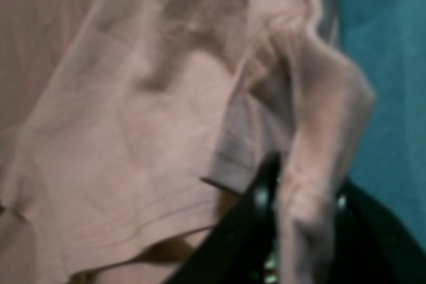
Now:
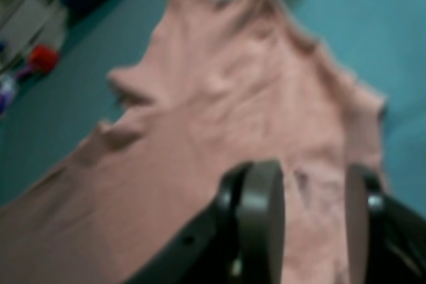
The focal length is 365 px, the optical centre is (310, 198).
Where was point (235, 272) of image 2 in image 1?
on the gripper
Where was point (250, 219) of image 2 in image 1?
moved
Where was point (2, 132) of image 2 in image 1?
out of view
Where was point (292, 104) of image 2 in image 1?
out of view
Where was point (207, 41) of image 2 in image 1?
out of view
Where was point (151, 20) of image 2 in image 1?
out of view
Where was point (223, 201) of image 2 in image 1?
on the gripper
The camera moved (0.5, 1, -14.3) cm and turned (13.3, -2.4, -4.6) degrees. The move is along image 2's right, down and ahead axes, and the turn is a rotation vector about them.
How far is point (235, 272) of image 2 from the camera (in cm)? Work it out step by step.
In image 1: it moves with the camera, so can't triangulate
Depth ~ 8.9 cm
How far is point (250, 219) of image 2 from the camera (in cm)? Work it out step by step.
In image 1: it moved, so can't triangulate
Depth ~ 8.5 cm
